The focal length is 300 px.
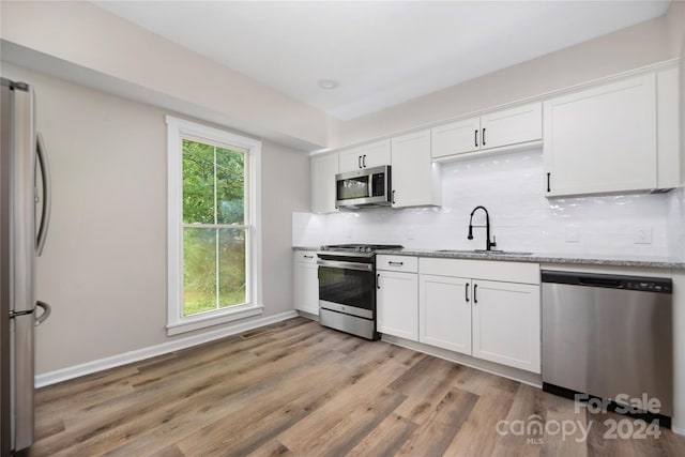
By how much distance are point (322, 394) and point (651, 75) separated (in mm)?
3159

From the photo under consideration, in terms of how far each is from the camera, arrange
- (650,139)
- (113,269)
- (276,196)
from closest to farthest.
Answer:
(650,139) → (113,269) → (276,196)

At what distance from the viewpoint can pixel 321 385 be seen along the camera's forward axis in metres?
2.20

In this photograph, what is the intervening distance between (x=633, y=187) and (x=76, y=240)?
4173mm

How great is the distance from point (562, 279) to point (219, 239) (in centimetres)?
316

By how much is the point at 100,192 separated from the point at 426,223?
3139mm

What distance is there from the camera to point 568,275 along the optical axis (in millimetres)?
2020

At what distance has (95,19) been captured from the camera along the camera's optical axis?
215cm

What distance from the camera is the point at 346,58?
2789 mm

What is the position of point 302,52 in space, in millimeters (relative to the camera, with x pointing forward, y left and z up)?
(2711, 365, 1596)

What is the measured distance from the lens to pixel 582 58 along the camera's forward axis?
248cm

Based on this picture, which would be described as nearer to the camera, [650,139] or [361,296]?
[650,139]

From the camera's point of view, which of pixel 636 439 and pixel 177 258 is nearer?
pixel 636 439

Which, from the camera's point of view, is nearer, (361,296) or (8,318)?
(8,318)

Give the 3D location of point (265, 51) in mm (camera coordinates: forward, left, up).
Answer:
(2699, 693, 1599)

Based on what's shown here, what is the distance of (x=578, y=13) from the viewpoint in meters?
2.17

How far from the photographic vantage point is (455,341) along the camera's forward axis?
100 inches

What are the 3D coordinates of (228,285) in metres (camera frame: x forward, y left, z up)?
(3.41, 1.30, -0.65)

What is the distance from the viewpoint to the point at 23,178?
140 cm

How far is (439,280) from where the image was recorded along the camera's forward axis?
2646 millimetres

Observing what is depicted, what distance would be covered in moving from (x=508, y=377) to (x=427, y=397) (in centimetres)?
77

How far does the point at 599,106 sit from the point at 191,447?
347 cm

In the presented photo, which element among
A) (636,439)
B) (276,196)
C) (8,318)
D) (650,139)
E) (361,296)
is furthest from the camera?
(276,196)
